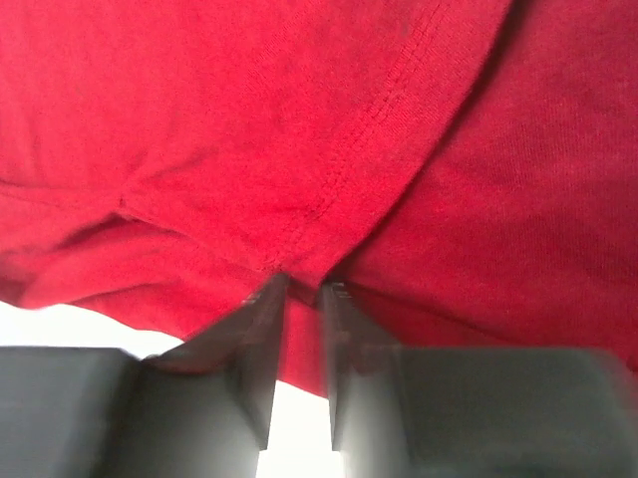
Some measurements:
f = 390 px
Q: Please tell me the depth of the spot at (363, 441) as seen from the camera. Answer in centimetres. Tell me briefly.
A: Roughly 5cm from the viewpoint.
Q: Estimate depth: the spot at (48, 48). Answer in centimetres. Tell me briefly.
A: Close to 22cm.
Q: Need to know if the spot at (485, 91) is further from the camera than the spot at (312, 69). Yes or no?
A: no
